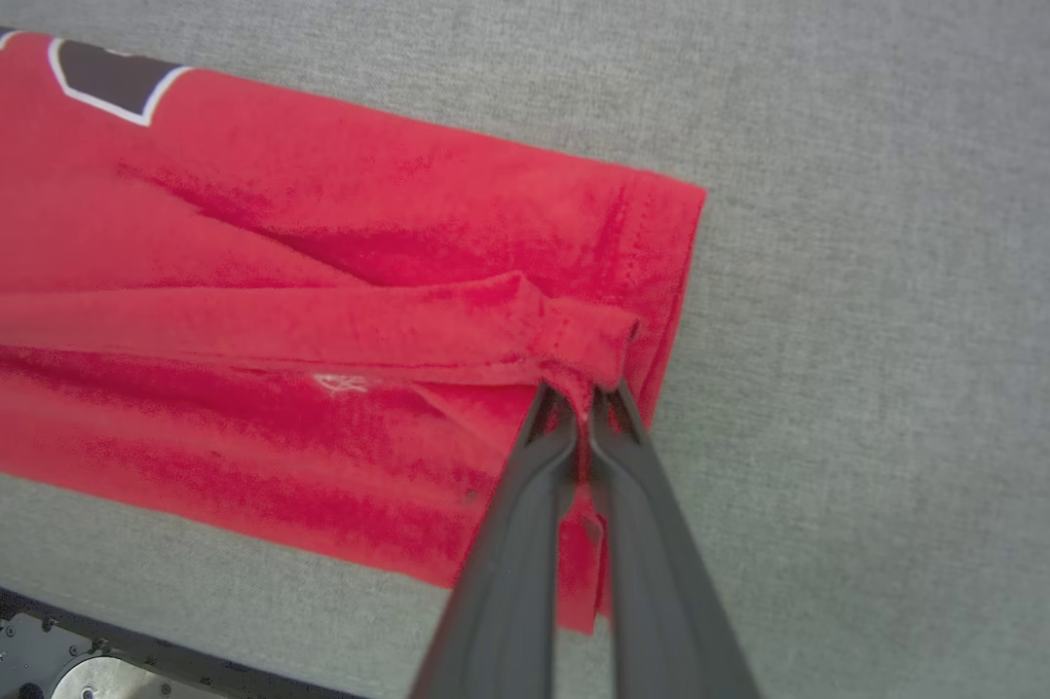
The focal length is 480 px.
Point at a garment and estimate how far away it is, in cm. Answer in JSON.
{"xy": [285, 278], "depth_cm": 12.8}
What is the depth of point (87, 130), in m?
0.132
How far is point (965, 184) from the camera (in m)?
0.139
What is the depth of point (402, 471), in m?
0.131
